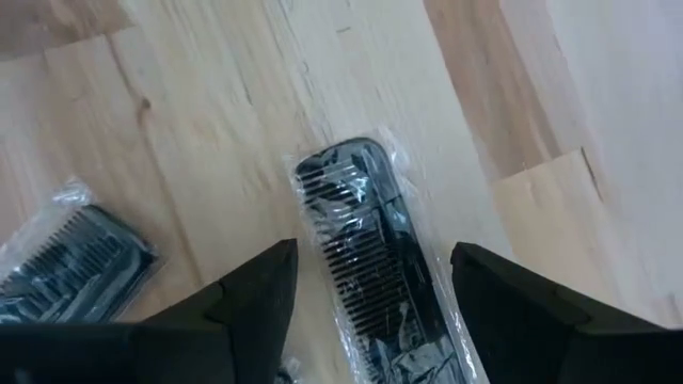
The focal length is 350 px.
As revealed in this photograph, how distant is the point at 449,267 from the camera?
106 millimetres

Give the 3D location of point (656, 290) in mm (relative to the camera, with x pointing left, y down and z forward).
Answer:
(-106, 33, 117)

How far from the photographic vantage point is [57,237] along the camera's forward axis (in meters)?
0.090

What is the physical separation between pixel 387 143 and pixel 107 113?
78 mm

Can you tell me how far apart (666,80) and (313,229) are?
0.129 metres

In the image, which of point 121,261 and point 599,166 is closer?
point 121,261

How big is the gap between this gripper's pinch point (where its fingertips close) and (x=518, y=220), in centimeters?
4.6

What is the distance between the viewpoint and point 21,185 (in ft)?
0.293

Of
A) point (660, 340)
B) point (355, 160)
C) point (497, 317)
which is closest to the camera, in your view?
point (660, 340)

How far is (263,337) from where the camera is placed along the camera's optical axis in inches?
2.98

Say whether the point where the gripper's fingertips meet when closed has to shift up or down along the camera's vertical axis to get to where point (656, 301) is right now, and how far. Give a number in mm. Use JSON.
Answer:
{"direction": "down", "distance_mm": 18}

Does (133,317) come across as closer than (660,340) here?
No

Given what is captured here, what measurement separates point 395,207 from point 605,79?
83mm

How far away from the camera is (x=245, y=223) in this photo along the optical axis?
0.320 feet

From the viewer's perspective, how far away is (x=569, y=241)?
112mm

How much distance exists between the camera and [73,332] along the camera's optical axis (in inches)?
1.38

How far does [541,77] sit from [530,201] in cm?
4.0

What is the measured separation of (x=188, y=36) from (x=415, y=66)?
6.6cm

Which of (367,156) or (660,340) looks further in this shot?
(367,156)

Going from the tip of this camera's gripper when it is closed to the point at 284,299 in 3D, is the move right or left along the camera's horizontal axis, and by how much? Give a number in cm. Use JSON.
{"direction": "left", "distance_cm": 2.6}

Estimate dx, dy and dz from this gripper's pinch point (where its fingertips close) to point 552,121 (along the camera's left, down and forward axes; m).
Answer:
(-0.057, -0.042, 0.002)

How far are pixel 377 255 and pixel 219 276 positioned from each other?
0.045 meters

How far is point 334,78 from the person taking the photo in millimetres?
101

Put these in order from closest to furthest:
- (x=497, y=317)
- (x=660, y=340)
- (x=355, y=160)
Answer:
1. (x=660, y=340)
2. (x=497, y=317)
3. (x=355, y=160)

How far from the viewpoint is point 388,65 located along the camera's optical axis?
103mm

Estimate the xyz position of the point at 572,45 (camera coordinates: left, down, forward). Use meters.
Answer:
(-0.075, -0.048, 0.112)

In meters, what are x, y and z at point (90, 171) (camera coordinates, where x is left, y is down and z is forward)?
(0.067, -0.006, 0.092)
